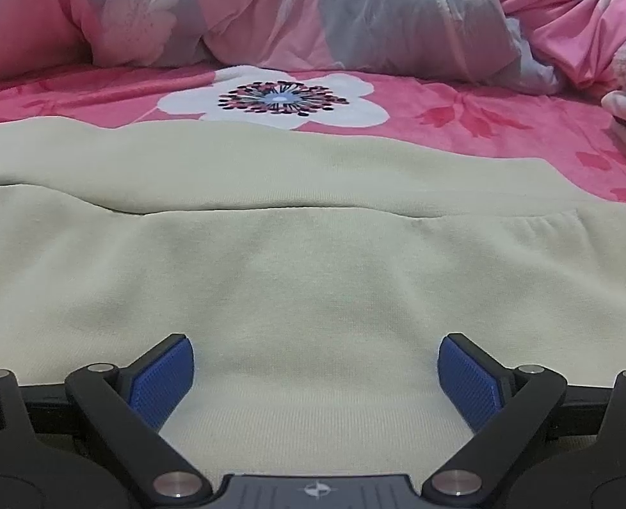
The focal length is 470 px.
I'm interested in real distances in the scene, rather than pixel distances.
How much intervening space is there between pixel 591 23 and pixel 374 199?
2.023 feet

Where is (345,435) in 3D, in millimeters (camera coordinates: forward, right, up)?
(125, 9, -50)

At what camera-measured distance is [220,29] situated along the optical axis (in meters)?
0.542

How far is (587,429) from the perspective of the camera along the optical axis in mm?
79

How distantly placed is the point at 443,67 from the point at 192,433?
568 mm

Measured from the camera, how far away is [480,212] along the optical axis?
0.194 metres

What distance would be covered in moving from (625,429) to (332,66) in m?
0.577

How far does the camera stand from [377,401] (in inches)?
5.33

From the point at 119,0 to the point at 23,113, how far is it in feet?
0.574

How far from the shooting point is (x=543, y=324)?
0.151m

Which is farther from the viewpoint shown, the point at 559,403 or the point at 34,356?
the point at 34,356

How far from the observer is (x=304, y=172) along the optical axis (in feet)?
0.699

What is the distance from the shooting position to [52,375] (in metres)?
0.117

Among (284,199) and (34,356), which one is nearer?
(34,356)

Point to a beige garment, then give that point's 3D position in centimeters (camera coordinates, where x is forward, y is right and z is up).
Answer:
(322, 255), at (17.1, 0.4, 0.0)

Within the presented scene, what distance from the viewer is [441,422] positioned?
5.01 inches

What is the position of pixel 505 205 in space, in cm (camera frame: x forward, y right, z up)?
(20.2, 8.6, 2.1)

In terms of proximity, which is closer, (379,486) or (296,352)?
(379,486)
